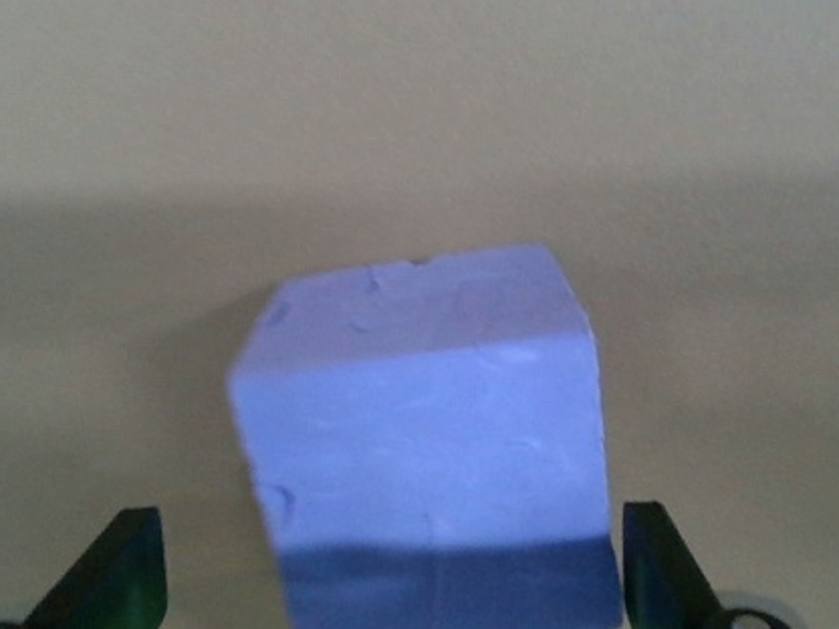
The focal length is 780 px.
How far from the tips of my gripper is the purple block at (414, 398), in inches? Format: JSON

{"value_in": 1.8}

